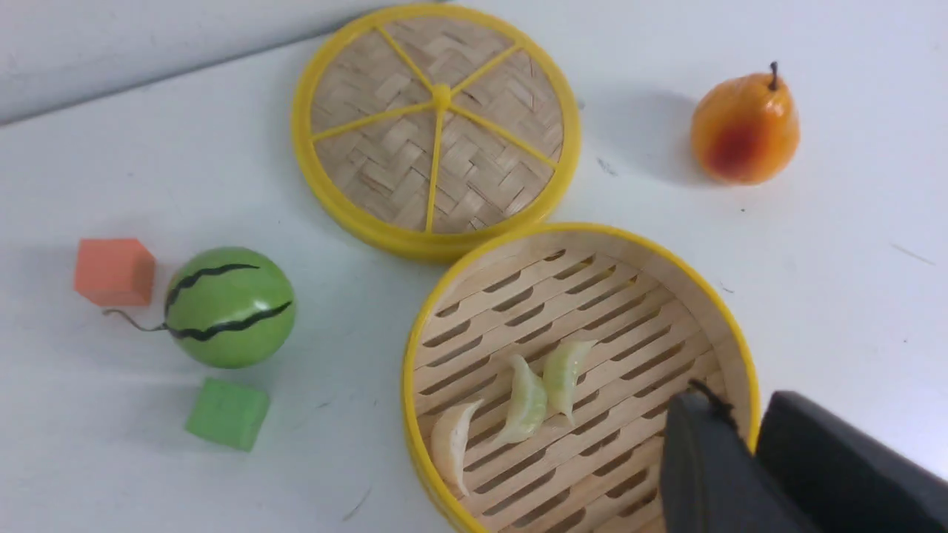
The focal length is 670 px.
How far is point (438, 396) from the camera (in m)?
0.43
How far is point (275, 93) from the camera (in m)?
0.53
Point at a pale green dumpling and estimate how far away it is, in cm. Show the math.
Position in the image: (564, 361)
Endpoints: (555, 411), (573, 341)
Size in pixels = √((573 - 555)² + (411 - 341)²) = 72 px
True size ≈ 4.7 cm
Distance from the camera = focal length × true size / size in pixels = 670 × 4.7 / 72 = 43.7 cm
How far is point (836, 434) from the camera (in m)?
0.10
